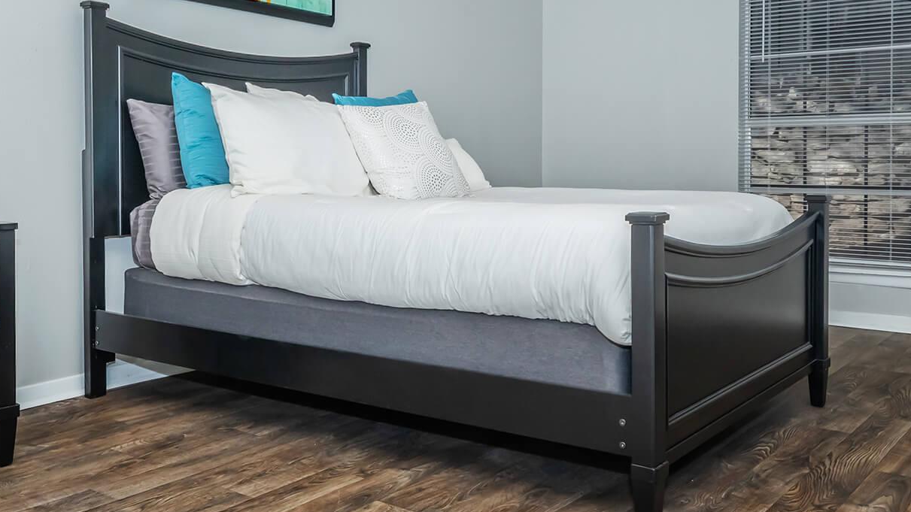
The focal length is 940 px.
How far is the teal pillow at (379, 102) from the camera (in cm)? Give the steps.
Edge pixels: (333, 101), (416, 96)
Real size: about 33.4 cm
Size in the image = sqrt((416 - 333)^2 + (101 - 96)^2) = 83 px
Distance = focal length * real size / size in the image = 940 * 33.4 / 83 = 378.3 cm
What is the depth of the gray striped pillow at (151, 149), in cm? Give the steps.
Edge pixels: (134, 99), (155, 199)
Real size: about 36.8 cm
Size in the image = sqrt((155 - 134)^2 + (199 - 99)^2) = 102 px
Distance = focal length * real size / size in the image = 940 * 36.8 / 102 = 339.1 cm
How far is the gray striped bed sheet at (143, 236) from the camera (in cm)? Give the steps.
Edge pixels: (154, 194), (148, 269)
Real size: about 26.1 cm
Size in the image = sqrt((154 - 148)^2 + (269 - 194)^2) = 75 px
Distance = focal length * real size / size in the image = 940 * 26.1 / 75 = 327.1 cm
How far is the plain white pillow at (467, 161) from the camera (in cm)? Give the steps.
Edge pixels: (451, 137), (482, 190)
Real size: about 25.8 cm
Size in the image = sqrt((482 - 451)^2 + (190 - 137)^2) = 61 px
Distance = focal length * real size / size in the image = 940 * 25.8 / 61 = 397.6 cm
